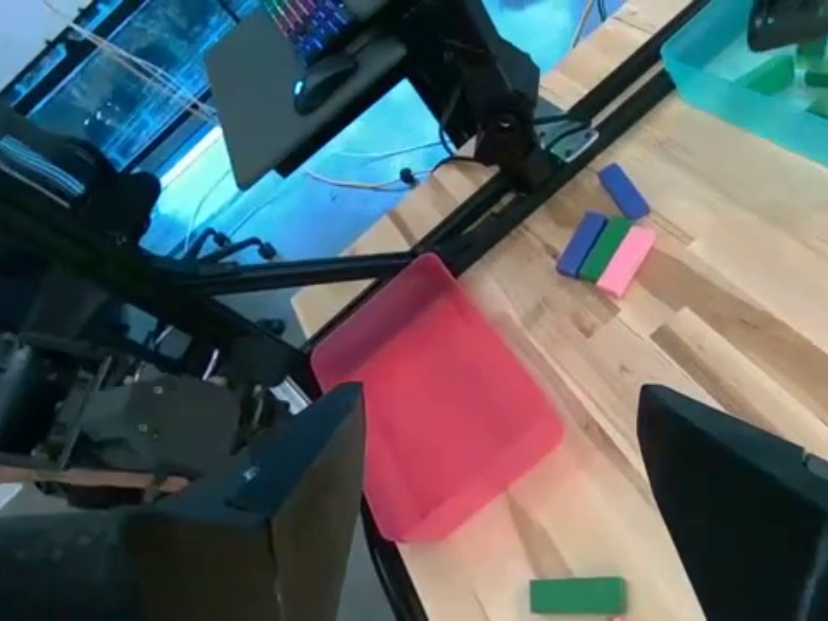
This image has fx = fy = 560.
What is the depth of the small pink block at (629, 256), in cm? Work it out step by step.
Physical size: about 7.8 cm
Endpoints: (607, 292), (646, 229)
Size in pixels = sqrt((646 - 607)^2 + (292 - 229)^2) = 74 px
Depth = focal length * physical size / size in pixels = 560 * 7.8 / 74 = 59.0 cm
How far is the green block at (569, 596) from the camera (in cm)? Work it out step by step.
Physical size: about 7.5 cm
Endpoints: (530, 596), (625, 596)
Size in pixels = 625 - 530 = 95 px
Depth = focal length * physical size / size in pixels = 560 * 7.5 / 95 = 44.2 cm
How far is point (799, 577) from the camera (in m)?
0.065
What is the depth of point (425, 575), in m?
0.517
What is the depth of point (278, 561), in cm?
6.3
